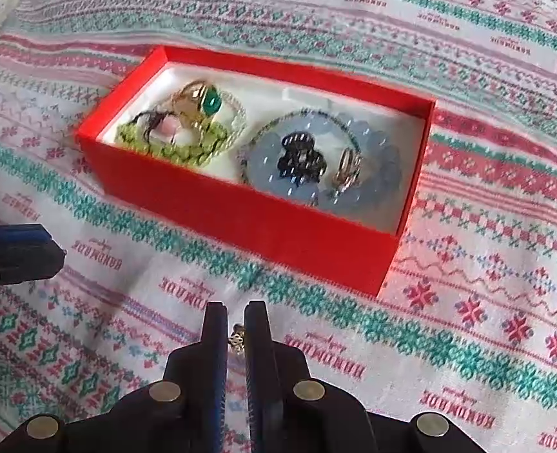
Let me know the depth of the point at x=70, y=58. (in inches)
11.9 inches

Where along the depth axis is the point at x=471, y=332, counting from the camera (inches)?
6.8 inches

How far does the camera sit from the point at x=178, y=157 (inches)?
7.8 inches

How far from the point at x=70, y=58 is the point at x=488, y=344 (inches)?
15.1 inches

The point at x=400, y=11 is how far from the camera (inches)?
12.1 inches

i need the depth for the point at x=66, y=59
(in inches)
11.9 inches

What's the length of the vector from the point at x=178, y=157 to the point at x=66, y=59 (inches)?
8.3 inches

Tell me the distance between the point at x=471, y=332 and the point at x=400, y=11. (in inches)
10.8 inches

